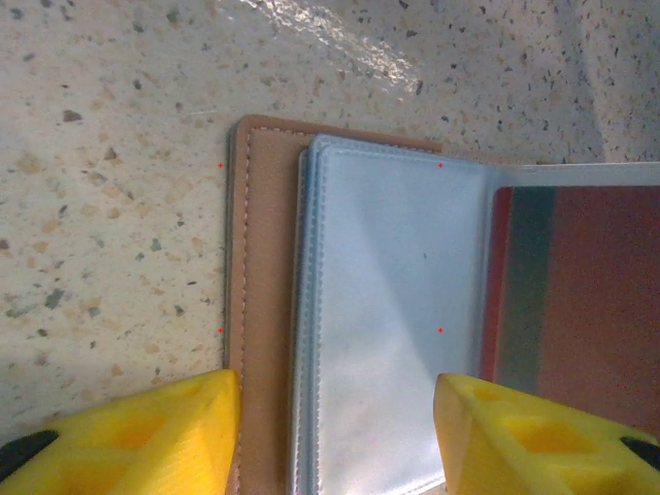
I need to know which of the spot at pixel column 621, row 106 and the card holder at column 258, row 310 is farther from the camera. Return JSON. {"answer": "spot at pixel column 621, row 106"}
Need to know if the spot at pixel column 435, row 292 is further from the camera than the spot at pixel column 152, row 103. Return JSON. {"answer": true}
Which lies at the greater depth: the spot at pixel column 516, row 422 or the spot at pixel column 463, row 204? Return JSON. {"answer": "spot at pixel column 463, row 204"}
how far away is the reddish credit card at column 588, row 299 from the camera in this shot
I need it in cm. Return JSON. {"answer_cm": 10.7}
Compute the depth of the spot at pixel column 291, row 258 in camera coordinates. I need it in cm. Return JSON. {"answer_cm": 9.6}
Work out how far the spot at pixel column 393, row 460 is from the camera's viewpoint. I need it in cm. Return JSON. {"answer_cm": 11.1}
